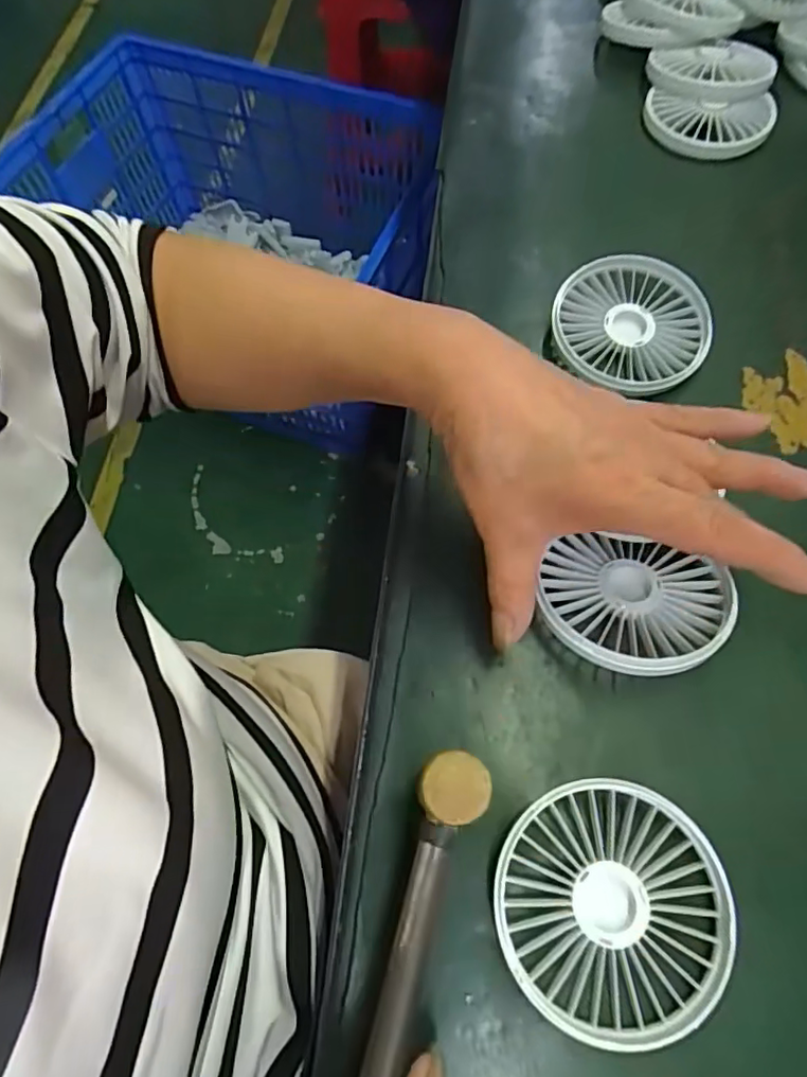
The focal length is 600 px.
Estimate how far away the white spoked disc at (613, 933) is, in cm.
23.5
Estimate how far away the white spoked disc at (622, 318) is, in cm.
36.3
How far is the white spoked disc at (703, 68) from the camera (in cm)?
44.8
